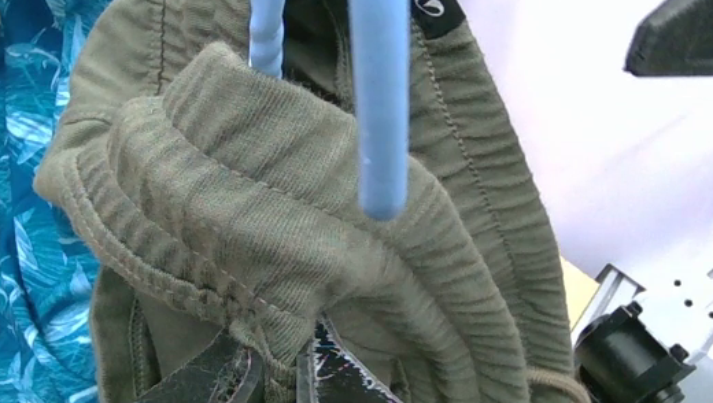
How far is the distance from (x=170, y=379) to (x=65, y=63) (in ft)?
1.365

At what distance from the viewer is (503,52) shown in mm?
839

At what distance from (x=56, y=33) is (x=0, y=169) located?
0.407 ft

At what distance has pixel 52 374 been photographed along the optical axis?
425 millimetres

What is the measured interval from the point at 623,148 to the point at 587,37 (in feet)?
0.495

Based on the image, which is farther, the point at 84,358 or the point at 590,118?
the point at 590,118

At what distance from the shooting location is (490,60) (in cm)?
85.3

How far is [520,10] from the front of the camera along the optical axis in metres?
0.808

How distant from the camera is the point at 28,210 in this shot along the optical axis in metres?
0.460

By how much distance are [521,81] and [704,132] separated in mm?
231

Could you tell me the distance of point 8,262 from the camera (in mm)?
454

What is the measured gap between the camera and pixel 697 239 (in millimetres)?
775

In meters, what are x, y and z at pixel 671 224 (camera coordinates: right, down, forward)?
(0.406, 0.030, 0.788)

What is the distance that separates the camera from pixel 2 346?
0.441 metres

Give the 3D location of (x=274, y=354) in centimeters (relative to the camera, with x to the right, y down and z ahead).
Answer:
(-1.4, 2.7, 10.2)

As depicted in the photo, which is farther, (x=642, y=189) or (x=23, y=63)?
(x=642, y=189)

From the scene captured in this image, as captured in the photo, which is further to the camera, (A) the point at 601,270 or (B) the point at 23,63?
(A) the point at 601,270
